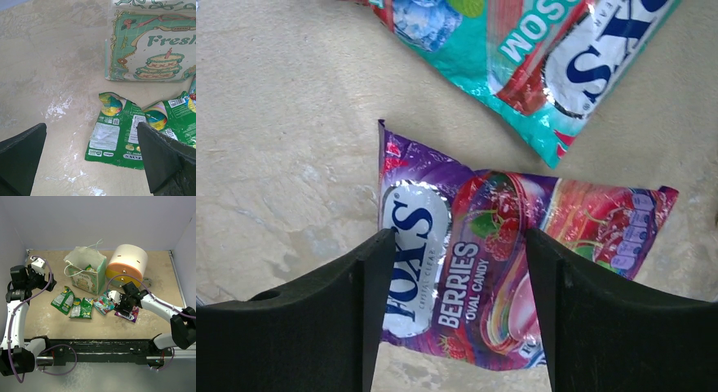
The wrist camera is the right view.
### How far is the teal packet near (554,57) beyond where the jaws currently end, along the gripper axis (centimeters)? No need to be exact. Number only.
4

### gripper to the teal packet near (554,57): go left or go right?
right

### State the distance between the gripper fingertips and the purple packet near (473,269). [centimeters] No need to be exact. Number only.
2

